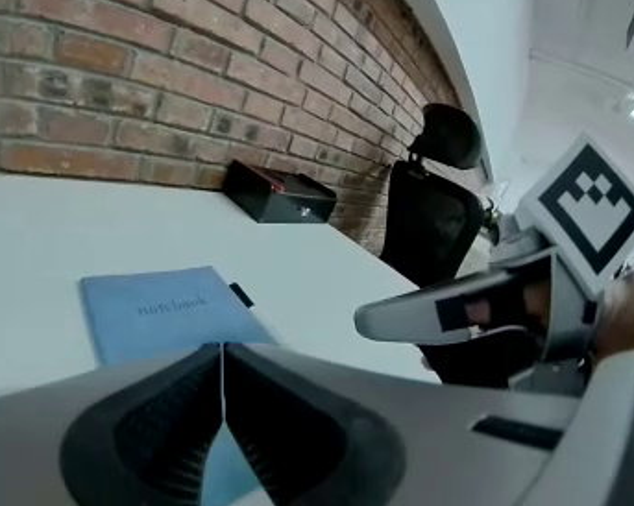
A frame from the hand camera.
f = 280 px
[request] how far is it the black office chair seen at (x=435, y=216) to pixel (x=296, y=301)
[cm] Use a full sentence.
[reply] The 3D distance between the black office chair seen at (x=435, y=216) and pixel (x=296, y=301) comes to 73.4cm.
[request] how far is it pixel (x=219, y=198) to pixel (x=281, y=191)
[cm] Tell me briefly.
[reply] The 3D distance between pixel (x=219, y=198) and pixel (x=281, y=191) comes to 14.1cm.
[request] how far is it pixel (x=26, y=24) to pixel (x=344, y=69)
[cm] Tell me briefly.
[reply] The 3D distance between pixel (x=26, y=24) and pixel (x=344, y=69) comes to 72.4cm.
[request] how far is it pixel (x=453, y=329) to pixel (x=457, y=305)
[cm] Tell me briefly.
[reply] The 3D distance between pixel (x=453, y=329) and pixel (x=457, y=305) comes to 1.4cm.
[request] Which is nearer to us in this shot, pixel (x=296, y=301) or the black office chair seen at (x=435, y=216)? Use a full sentence.
[reply] In this photo, of pixel (x=296, y=301) and the black office chair seen at (x=435, y=216), the one closer to the camera is pixel (x=296, y=301).
[request] Which is farther out, pixel (x=219, y=198) or pixel (x=457, y=305)? Use a full sentence.
[reply] In terms of distance to the camera, between pixel (x=219, y=198) and pixel (x=457, y=305) the larger belongs to pixel (x=219, y=198).
[request] Of pixel (x=453, y=329) and pixel (x=281, y=191), which is a longer way from the camera? Use a full sentence.
[reply] Measured from the camera, the farther of pixel (x=453, y=329) and pixel (x=281, y=191) is pixel (x=281, y=191).
